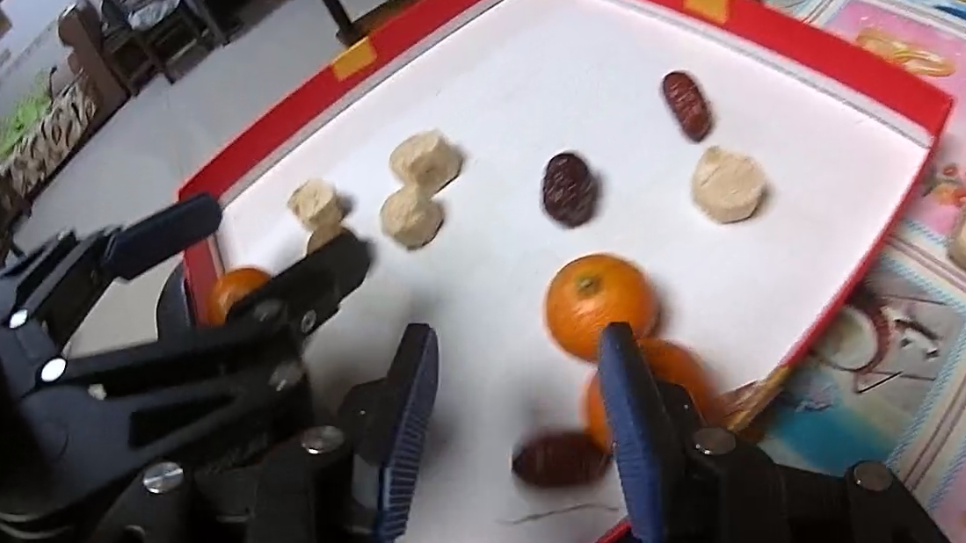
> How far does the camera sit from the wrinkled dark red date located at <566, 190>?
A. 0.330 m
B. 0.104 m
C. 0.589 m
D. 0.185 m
D.
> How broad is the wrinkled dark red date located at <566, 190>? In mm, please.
19 mm
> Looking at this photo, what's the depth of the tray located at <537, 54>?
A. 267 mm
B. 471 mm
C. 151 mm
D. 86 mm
A.
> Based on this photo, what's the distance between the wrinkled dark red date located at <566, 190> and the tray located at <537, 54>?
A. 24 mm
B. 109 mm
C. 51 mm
B.
